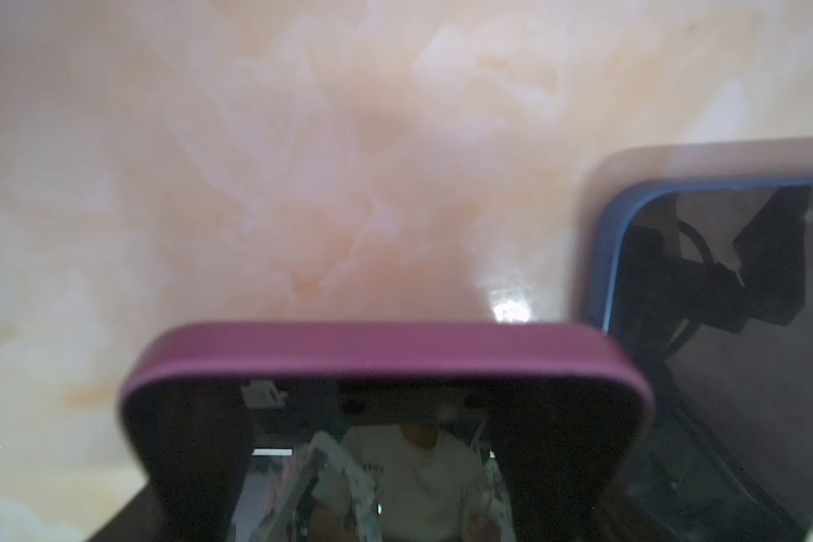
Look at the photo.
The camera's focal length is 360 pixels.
Looking at the blue-edged phone at (747, 291) and the pink-edged phone at (304, 433), the one closer to the robot's fingers is the pink-edged phone.
